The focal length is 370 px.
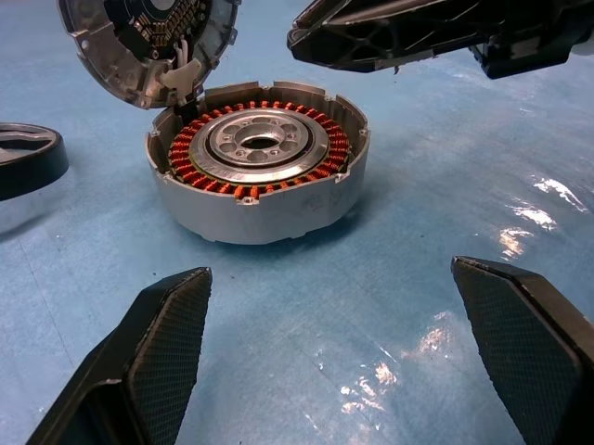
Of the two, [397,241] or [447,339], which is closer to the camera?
[447,339]

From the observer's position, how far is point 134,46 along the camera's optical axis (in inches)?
5.58

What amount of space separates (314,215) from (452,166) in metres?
0.106

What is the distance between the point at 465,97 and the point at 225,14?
0.596 feet

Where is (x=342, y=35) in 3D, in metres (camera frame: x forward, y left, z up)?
(0.124, -0.015, 0.065)

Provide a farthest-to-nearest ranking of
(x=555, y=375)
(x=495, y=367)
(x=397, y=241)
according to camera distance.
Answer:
(x=397, y=241) > (x=495, y=367) > (x=555, y=375)

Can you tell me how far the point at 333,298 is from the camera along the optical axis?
142 millimetres

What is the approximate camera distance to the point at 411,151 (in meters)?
0.215

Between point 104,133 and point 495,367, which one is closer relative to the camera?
point 495,367

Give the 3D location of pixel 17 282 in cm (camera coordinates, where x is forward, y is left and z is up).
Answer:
(14.6, 11.3, -2.3)

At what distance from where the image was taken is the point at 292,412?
0.370 ft

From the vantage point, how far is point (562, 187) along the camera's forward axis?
195mm

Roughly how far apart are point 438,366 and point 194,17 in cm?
17.5

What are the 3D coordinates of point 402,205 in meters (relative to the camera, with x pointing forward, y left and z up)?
(0.181, -0.051, 0.010)

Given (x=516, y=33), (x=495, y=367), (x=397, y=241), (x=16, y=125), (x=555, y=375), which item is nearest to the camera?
(x=555, y=375)

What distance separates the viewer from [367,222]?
0.172 metres

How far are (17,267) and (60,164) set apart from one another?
0.055 metres

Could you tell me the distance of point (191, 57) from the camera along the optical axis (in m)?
0.168

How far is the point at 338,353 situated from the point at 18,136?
0.187 m

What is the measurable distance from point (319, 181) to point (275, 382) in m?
0.070

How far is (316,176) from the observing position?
0.150 metres

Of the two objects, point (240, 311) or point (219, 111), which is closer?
point (240, 311)

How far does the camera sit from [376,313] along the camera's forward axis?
137mm
